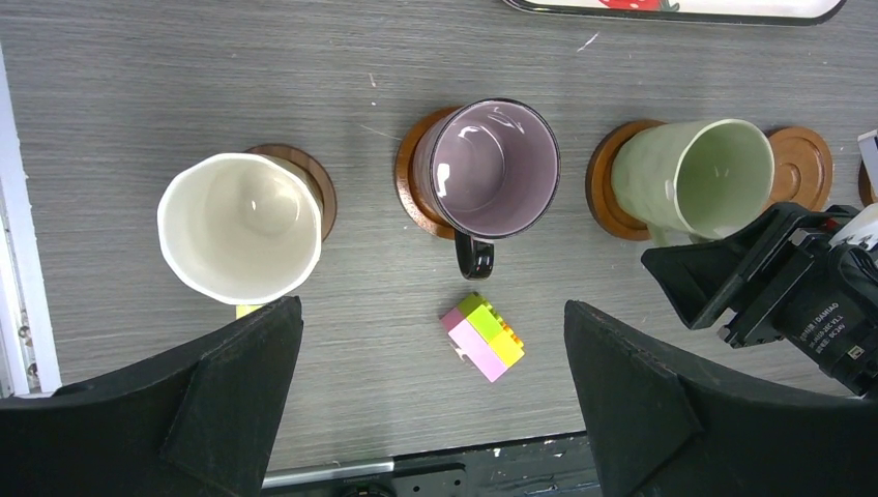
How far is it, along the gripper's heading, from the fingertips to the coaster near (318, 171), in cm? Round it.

19 cm.

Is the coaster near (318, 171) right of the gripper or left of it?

Left.

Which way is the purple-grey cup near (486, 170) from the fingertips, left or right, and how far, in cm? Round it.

Right: 4 cm.

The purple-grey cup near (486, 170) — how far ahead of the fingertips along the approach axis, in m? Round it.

0.21 m.

